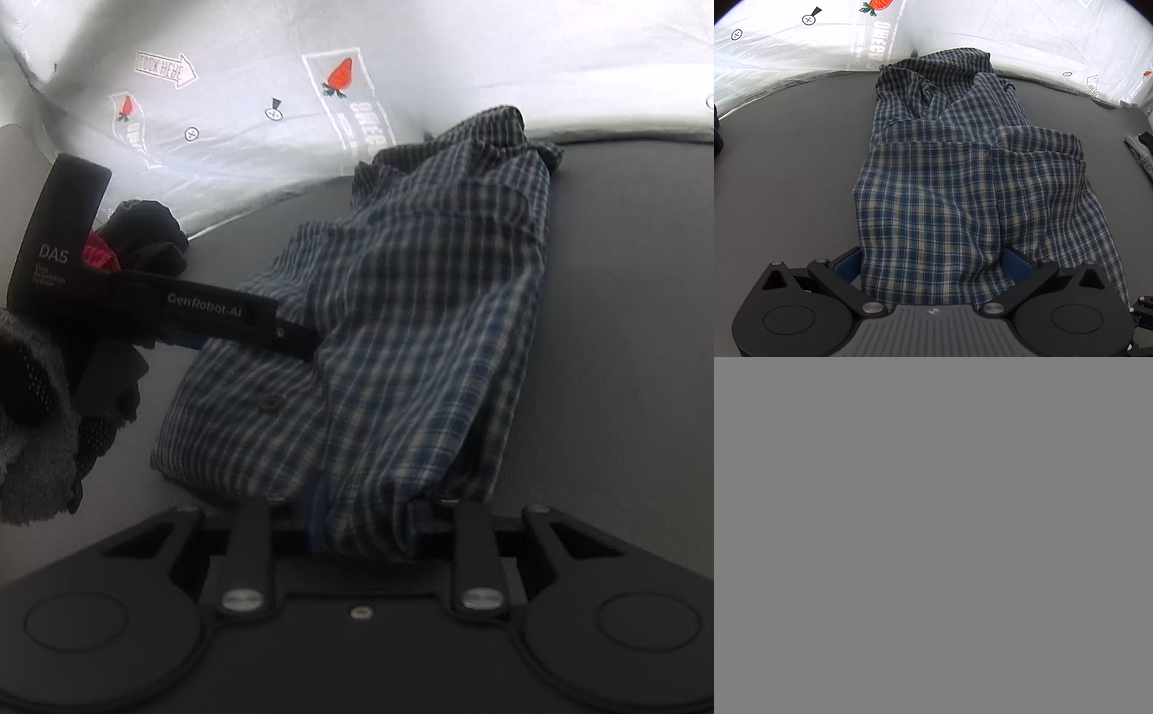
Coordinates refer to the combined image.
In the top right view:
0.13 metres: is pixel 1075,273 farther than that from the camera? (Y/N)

N

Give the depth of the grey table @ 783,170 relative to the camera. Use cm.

20.5 centimetres

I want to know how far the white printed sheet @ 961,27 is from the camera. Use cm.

27.6 centimetres

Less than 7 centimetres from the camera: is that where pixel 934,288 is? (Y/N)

N

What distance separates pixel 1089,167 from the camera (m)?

0.266 metres

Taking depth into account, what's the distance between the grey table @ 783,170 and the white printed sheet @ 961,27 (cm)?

37.1 centimetres

